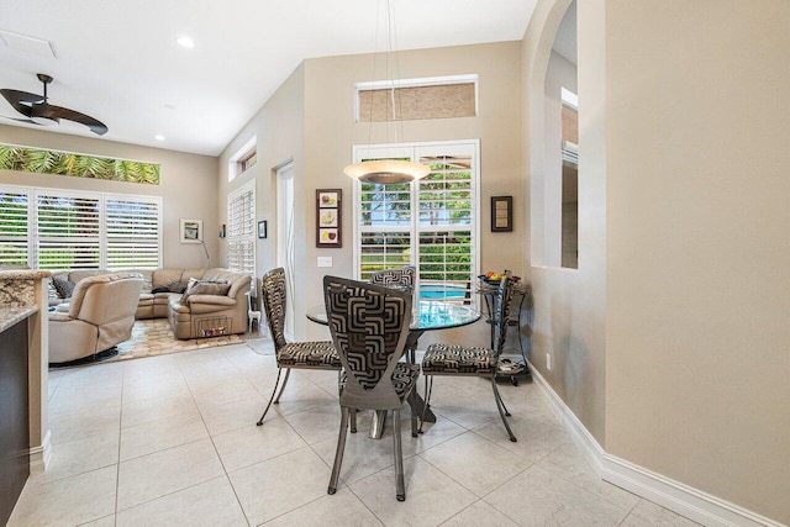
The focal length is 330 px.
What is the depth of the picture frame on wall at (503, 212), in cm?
330.1
